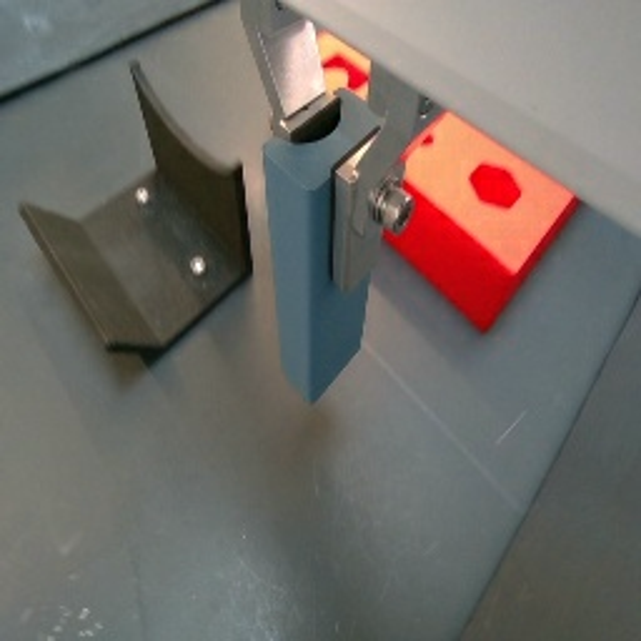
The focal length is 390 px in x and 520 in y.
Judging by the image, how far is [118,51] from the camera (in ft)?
1.380

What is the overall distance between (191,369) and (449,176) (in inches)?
7.83

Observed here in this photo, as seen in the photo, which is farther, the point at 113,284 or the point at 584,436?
the point at 113,284

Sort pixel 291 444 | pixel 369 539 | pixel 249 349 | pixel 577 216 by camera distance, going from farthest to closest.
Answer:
1. pixel 577 216
2. pixel 249 349
3. pixel 291 444
4. pixel 369 539

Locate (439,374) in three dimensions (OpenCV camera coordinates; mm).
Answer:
(83, 27, 257)

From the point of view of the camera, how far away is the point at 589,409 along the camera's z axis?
0.774ft

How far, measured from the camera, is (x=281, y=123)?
0.429 ft

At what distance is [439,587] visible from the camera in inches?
7.94

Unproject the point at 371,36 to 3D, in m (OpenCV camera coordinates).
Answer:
(0.012, -0.043, 0.078)

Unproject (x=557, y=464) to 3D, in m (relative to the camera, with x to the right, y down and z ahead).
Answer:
(0.140, 0.062, 0.222)

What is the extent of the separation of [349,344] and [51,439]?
0.596 feet

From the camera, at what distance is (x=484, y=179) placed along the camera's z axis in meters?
0.280

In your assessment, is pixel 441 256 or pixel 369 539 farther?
pixel 441 256

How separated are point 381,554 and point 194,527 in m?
0.102

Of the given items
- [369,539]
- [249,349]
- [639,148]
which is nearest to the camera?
[639,148]

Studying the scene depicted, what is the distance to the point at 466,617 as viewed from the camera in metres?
0.196

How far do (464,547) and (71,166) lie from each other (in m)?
0.372

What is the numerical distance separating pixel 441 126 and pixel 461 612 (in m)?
0.242

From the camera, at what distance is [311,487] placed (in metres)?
0.223

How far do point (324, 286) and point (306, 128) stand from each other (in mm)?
47

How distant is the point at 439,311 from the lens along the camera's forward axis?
0.917 feet

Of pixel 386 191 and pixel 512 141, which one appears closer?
pixel 512 141

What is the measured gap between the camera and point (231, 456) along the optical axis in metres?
0.229
